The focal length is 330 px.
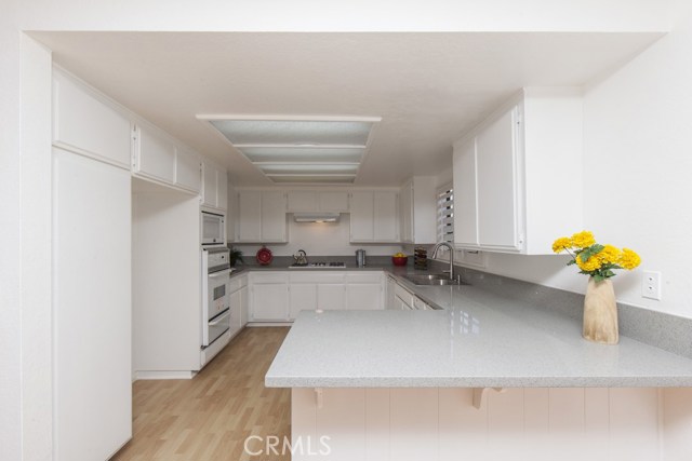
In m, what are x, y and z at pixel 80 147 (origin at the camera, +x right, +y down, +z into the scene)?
(-1.30, -0.41, 1.61)

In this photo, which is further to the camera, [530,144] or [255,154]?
[255,154]

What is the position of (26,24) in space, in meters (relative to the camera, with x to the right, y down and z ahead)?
(-1.25, -0.81, 1.28)

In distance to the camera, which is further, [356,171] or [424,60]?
[356,171]

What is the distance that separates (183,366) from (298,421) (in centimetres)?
223

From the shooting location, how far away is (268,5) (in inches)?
49.4

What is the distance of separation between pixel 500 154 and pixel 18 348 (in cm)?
245

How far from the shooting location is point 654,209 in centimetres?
132

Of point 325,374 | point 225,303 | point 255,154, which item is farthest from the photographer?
point 225,303

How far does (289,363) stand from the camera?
44.4 inches

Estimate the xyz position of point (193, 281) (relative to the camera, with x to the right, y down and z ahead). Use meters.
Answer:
(-1.42, 0.47, 3.03)

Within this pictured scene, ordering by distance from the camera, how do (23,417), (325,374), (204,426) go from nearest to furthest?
(325,374) → (23,417) → (204,426)

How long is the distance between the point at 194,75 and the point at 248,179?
2855 millimetres

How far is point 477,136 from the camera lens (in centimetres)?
221

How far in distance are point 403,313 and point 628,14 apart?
5.31ft

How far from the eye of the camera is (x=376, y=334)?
4.81 feet

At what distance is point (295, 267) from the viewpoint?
487 centimetres

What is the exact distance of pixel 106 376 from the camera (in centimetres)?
182

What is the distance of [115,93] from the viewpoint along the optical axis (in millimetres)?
1781

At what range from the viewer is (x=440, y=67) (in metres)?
1.50

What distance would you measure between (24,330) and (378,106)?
1.97 m

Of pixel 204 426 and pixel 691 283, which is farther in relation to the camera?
pixel 204 426

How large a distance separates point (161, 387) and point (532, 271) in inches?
124
